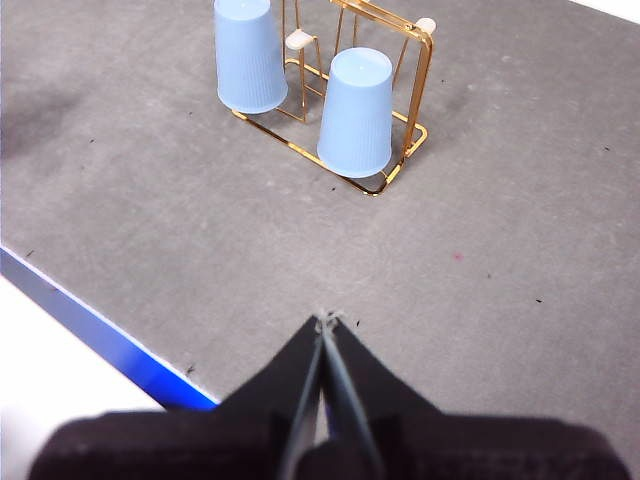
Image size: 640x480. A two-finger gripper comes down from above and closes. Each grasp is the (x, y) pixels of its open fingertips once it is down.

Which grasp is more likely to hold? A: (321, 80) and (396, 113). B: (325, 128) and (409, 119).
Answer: A

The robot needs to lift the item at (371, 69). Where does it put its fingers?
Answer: [[316, 97], [401, 105]]

